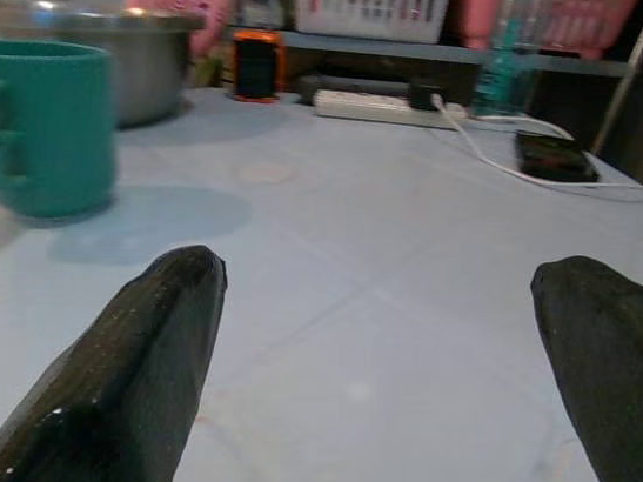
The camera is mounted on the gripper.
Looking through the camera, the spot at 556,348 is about 9.3 cm away.
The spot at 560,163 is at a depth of 46.9 cm.
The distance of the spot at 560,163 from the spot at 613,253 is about 17.5 cm.
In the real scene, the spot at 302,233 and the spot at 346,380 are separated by 13.4 cm, point to point.
